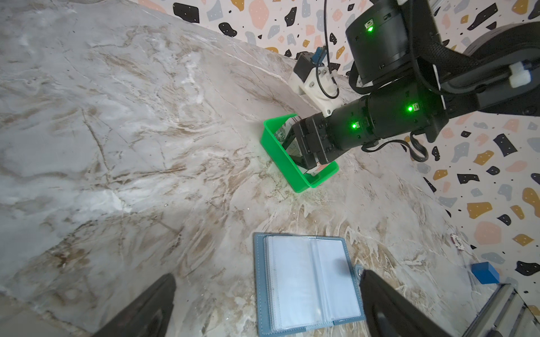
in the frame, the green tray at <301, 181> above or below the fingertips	above
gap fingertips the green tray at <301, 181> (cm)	21.5
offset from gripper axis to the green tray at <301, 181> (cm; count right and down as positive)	(5.4, 5.6)
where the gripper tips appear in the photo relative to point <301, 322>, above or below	above
